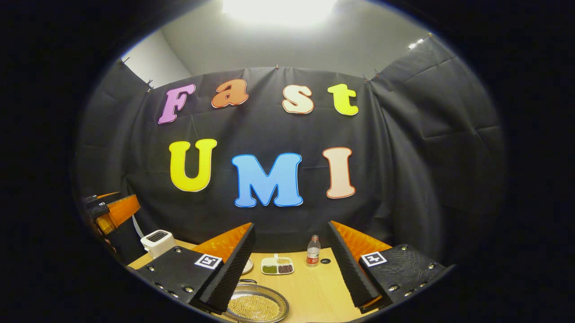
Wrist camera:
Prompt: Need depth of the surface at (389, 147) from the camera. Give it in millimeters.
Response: 681 mm.

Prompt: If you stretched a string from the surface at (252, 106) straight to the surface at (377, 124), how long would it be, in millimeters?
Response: 734 mm.

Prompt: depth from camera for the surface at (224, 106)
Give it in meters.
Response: 0.662 m.

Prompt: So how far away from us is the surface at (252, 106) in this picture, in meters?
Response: 0.680 m.

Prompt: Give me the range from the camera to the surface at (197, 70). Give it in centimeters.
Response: 138.9 cm.

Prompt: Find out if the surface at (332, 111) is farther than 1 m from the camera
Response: No.

